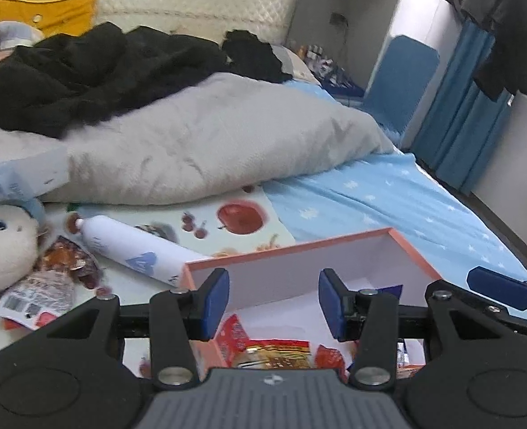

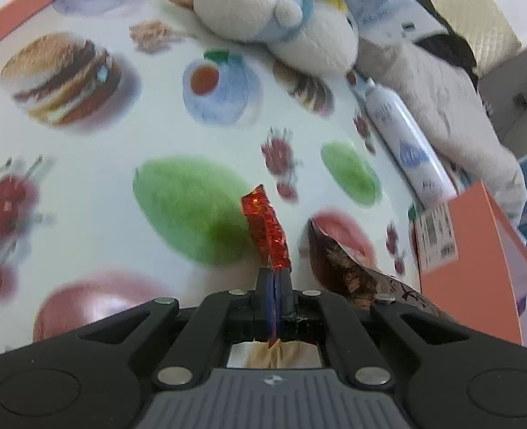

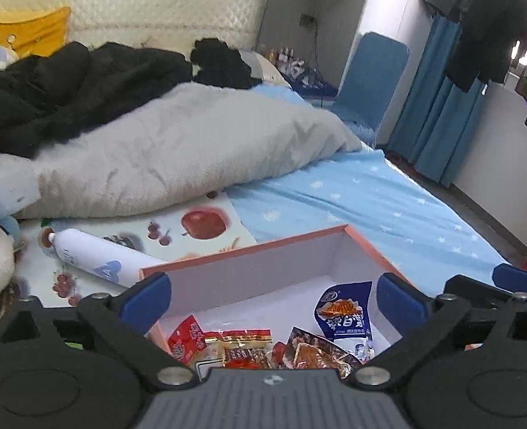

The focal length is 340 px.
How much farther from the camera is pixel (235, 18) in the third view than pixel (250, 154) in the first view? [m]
1.090m.
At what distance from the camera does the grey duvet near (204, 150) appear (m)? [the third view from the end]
0.634m.
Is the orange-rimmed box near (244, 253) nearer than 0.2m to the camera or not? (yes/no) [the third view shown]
No.
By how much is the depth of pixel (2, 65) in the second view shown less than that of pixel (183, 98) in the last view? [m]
0.658m.
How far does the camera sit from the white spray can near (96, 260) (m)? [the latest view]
0.455m.
